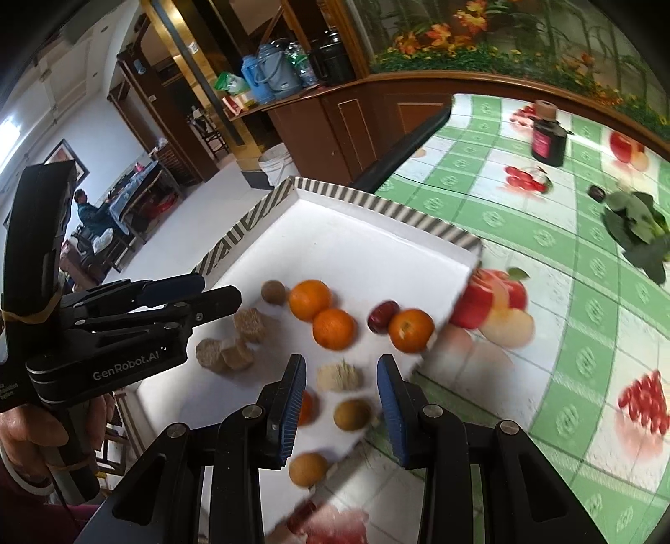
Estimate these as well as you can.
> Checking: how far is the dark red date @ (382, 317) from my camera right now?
0.180 metres.
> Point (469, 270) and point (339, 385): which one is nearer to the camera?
Point (339, 385) is closest.
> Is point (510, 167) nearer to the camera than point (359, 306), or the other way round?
Pretty sure it's point (359, 306).
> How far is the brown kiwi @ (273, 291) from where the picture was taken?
0.227 metres.
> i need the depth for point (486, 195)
The camera is 0.241 metres from point (486, 195).
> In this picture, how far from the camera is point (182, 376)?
Point (182, 376) sits about 0.220 metres away.
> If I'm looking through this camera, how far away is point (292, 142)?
It's roughly 1.335 metres from the lens.
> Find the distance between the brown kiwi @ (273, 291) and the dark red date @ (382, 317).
Around 0.103 metres, point to point.
